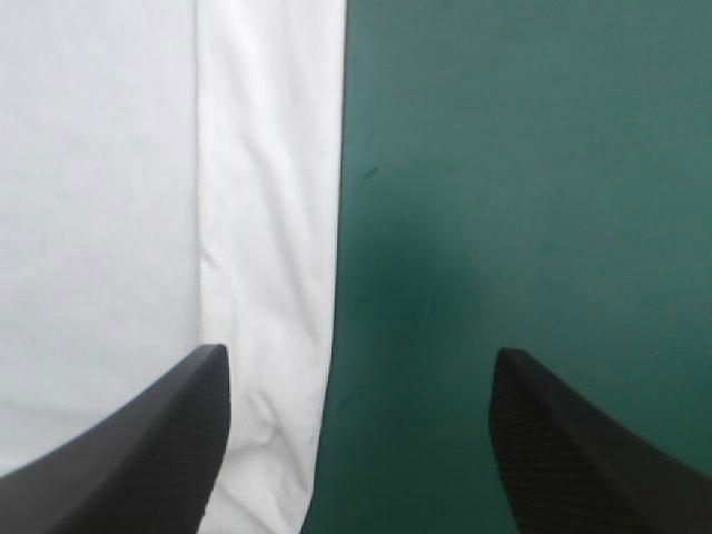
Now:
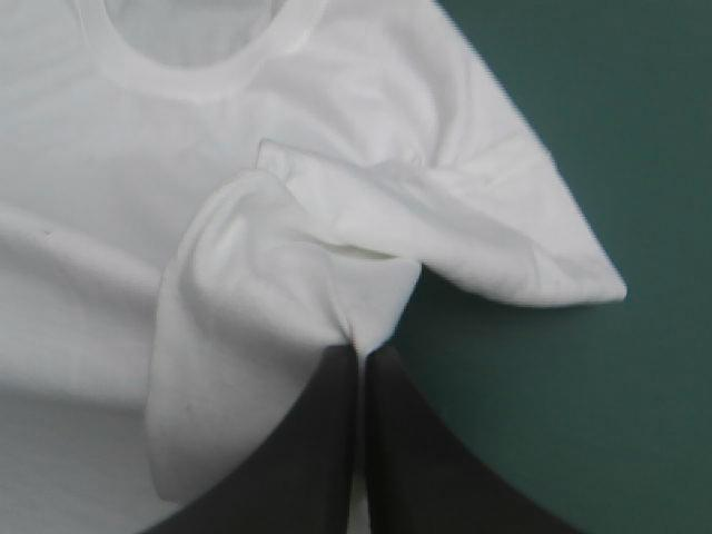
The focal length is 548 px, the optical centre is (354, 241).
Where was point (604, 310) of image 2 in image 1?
out of view
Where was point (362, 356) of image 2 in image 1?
on the gripper
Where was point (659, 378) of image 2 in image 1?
out of view
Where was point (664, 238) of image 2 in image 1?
out of view
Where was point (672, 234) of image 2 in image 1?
out of view
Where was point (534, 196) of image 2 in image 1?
out of view
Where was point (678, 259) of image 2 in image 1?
out of view
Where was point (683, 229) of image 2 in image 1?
out of view
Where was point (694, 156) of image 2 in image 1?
out of view
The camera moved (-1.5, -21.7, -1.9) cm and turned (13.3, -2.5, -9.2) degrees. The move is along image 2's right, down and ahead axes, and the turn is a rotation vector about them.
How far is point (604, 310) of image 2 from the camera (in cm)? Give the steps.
Same point in image 1: out of view, so can't triangulate
Depth by eye ~ 30.3 cm
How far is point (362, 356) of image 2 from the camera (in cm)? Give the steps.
Same point in image 1: it moves with the camera, so can't triangulate
Depth by eye ~ 11.2 cm
